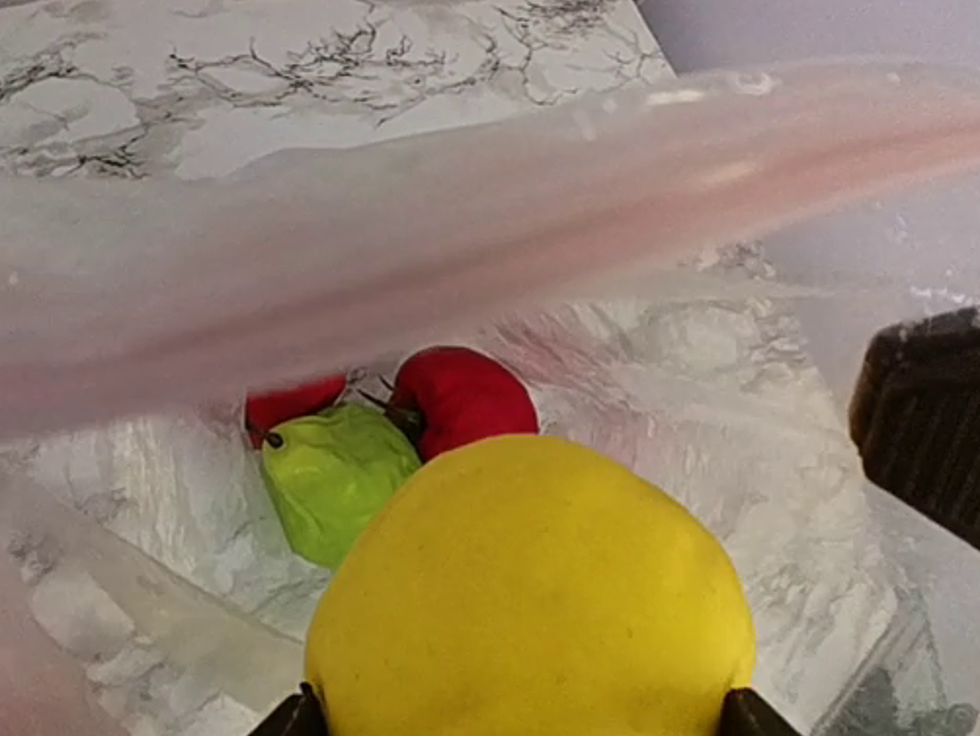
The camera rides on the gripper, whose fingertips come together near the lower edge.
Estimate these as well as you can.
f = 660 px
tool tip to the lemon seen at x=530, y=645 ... 23 millimetres
